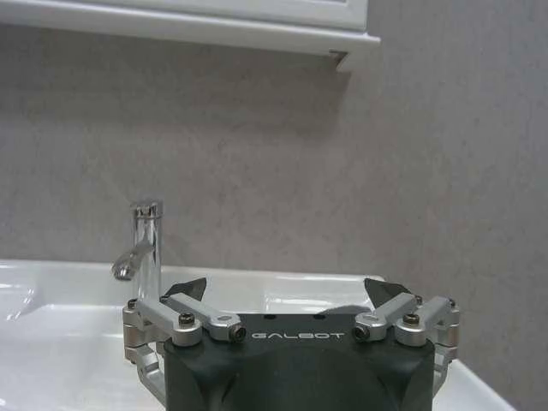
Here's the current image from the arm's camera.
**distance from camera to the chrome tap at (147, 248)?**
0.480 m

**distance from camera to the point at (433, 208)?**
0.611 m

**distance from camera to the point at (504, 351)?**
0.649 m

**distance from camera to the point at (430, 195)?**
0.608 m

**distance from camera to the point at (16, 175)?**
0.550 m

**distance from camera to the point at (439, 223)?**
0.615 m

